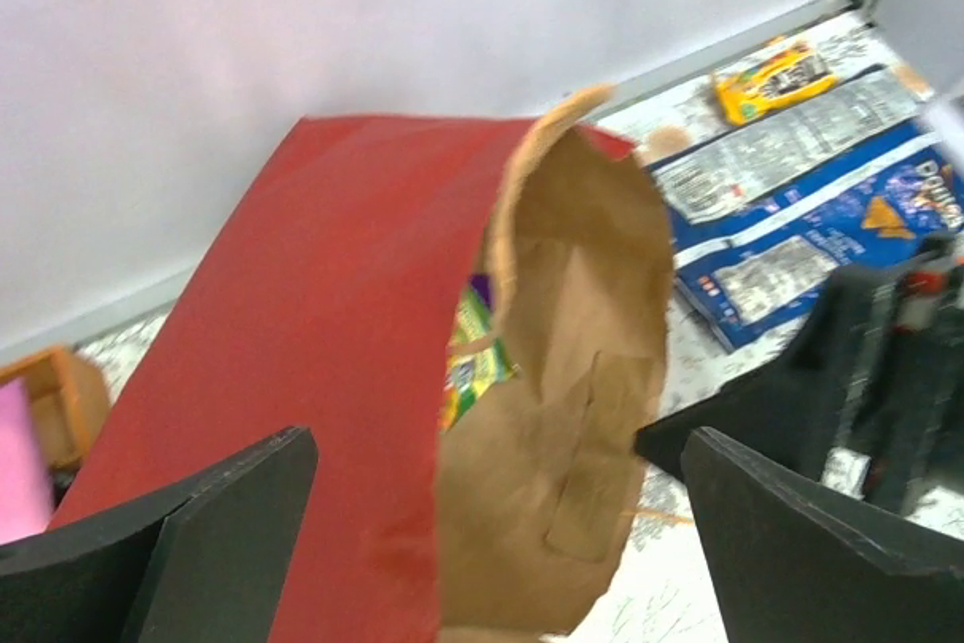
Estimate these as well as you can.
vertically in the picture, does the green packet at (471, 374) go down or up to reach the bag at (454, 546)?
down
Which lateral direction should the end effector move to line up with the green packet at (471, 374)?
left
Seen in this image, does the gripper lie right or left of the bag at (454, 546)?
right
